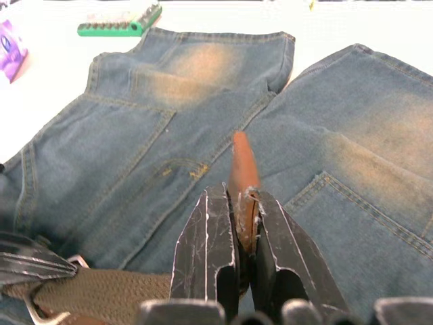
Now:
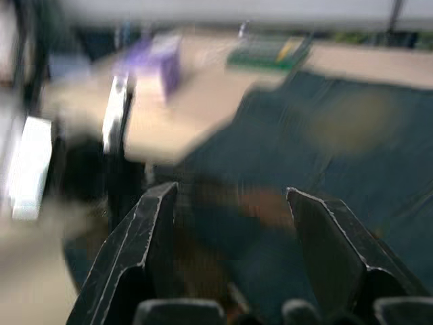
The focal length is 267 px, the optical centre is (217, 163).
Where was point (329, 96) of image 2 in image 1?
[176, 53]
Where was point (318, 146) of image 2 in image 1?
[162, 102]
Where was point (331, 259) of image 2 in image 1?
on the gripper
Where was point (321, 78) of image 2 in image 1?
[170, 36]
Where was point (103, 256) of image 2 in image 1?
on the gripper
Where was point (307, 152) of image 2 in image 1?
[151, 109]
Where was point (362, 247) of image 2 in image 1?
on the gripper
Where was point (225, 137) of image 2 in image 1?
[74, 110]
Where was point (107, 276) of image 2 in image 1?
on the gripper
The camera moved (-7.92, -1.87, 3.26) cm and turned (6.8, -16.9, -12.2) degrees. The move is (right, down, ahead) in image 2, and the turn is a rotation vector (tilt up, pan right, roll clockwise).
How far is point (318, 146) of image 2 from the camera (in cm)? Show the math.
Match in image 1: (162, 102)
Lens distortion: small
Corrected for the turn = (162, 102) rotated by (-6.8, 16.9, 12.2) degrees = (252, 133)
Parallax in x = 252 − 318 = -66 px
Pixels from centre = 252 − 217 = 35 px
Depth = (focal length × move right − pixels from centre × move ahead) ÷ parallax = (267 × (-7.92) − 35 × 3.26) ÷ (-66) = (-2114.64 − 114.1) ÷ (-66) = -2228.74 ÷ (-66) = 33.8 cm
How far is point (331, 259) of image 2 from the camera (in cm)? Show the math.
Match in image 1: it moves with the camera, so can't triangulate
Depth by eye ≈ 7.1 cm
